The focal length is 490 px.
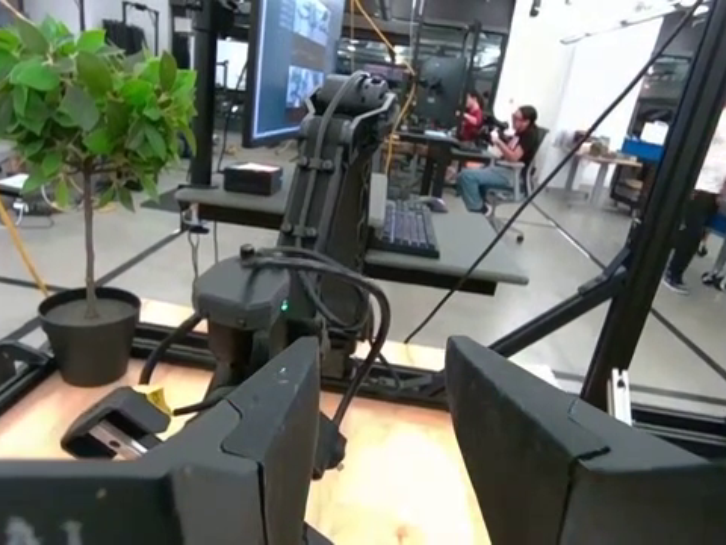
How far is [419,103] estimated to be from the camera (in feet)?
12.036

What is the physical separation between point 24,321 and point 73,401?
7.106 feet

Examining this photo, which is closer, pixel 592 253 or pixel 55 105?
pixel 55 105

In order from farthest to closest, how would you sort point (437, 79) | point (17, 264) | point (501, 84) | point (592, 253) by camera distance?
point (501, 84) → point (592, 253) → point (437, 79) → point (17, 264)

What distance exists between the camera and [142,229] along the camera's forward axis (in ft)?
12.521

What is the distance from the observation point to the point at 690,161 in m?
0.562

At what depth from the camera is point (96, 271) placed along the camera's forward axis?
2.953 meters

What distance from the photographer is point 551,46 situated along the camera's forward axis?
5.259m

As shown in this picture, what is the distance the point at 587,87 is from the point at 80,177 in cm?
585.6

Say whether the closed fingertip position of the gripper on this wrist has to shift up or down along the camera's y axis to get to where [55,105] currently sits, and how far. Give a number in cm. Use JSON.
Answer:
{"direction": "up", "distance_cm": 17.5}

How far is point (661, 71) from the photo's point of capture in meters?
5.264

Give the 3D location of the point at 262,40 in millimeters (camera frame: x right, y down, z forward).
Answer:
(-190, -437, 915)

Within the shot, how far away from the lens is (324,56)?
1323mm

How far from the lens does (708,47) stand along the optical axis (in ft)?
1.748

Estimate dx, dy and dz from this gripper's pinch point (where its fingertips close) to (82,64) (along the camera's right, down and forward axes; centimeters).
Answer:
(-25.8, -20.8, 31.9)

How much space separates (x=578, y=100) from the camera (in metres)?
5.433

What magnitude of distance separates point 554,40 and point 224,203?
5.314 metres

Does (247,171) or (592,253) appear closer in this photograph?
(247,171)

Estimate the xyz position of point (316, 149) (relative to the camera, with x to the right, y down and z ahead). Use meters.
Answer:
(-0.041, -0.107, 0.425)

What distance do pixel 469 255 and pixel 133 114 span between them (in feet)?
2.773

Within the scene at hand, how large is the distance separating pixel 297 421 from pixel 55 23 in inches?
21.54

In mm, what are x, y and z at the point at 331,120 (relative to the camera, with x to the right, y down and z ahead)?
(-28, -136, 440)

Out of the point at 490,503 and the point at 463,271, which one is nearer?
the point at 490,503

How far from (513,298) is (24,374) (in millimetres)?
3203

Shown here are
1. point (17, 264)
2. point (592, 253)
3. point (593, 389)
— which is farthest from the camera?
point (592, 253)

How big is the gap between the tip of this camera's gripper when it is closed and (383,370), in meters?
0.633

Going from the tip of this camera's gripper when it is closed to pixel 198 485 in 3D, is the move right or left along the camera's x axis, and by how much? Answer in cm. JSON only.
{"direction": "left", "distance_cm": 1.9}
